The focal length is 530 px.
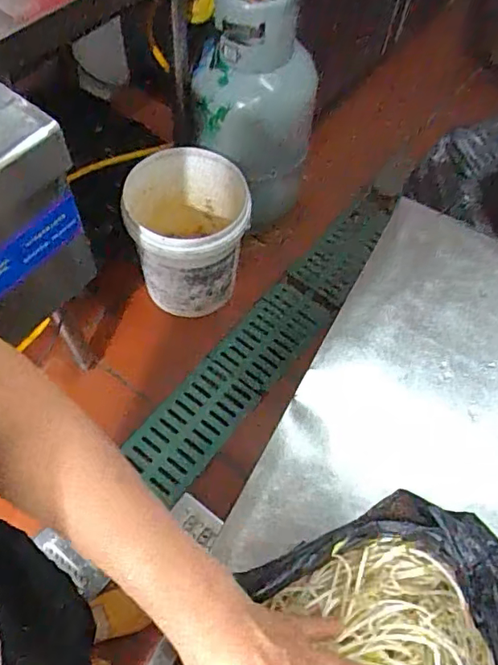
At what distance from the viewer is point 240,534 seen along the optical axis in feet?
1.570

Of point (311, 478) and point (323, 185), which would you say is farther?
point (323, 185)

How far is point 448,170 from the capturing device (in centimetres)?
84.6

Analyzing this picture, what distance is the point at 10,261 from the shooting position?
2.896ft

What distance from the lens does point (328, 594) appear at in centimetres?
41.7

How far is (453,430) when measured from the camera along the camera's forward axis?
547mm

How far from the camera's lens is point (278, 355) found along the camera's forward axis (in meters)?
1.506

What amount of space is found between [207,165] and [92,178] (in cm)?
35.8

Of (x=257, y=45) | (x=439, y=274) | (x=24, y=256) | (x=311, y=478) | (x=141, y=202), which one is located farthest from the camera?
(x=141, y=202)

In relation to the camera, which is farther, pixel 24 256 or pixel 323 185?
pixel 323 185

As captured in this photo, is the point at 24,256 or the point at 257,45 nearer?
the point at 24,256

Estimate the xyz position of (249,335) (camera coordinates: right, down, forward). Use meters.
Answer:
(0.000, 0.009, 1.523)

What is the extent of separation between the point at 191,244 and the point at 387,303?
2.276 ft

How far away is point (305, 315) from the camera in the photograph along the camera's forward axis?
1.552 m

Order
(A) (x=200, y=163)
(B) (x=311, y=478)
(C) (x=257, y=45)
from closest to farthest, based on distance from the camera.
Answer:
(B) (x=311, y=478), (C) (x=257, y=45), (A) (x=200, y=163)

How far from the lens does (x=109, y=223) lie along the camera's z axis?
1382mm

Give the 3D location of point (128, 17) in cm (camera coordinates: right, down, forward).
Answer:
(-33.3, -86.6, 148.4)

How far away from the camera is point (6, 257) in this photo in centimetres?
87.8

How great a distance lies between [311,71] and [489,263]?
2.746 ft

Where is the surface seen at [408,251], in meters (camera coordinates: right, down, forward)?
(0.192, -0.097, 0.642)

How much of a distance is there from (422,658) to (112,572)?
26.0 cm

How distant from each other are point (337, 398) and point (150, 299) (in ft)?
3.443

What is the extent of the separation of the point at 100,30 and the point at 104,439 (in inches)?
64.05
